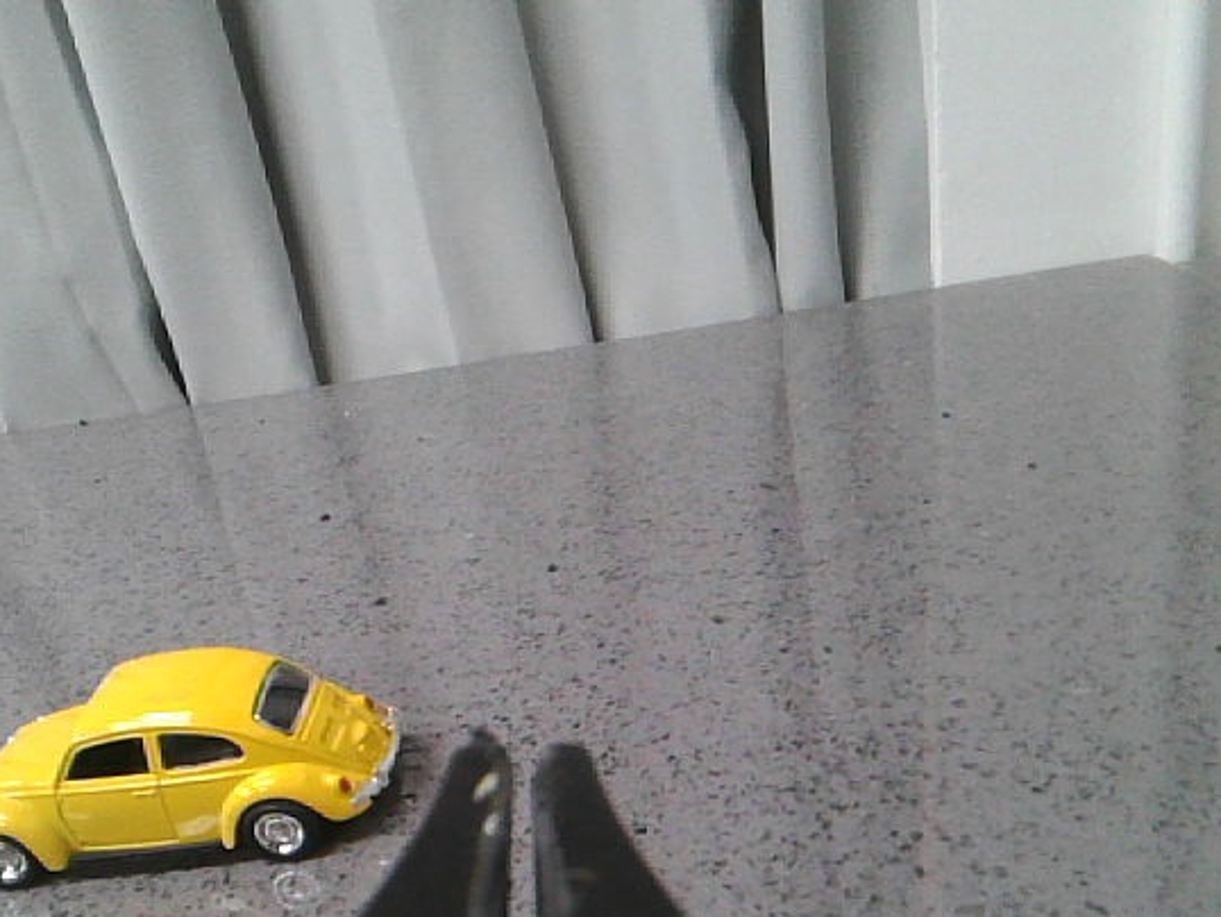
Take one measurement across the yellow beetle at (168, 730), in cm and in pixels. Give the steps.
Real size: about 4.6 cm
Edge pixels: (160, 654), (180, 844)
Apparent size = sqrt((180 - 160)^2 + (844 - 654)^2) = 191 px
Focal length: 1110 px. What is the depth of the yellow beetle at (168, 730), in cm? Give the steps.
Distance from the camera = focal length * real size / apparent size = 1110 * 4.6 / 191 = 26.7 cm
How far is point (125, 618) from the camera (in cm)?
40.4
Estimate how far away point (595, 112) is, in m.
0.602
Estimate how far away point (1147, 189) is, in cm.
58.8
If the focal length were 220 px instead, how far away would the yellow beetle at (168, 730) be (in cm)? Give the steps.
Distance from the camera = focal length * real size / apparent size = 220 * 4.6 / 191 = 5.3 cm
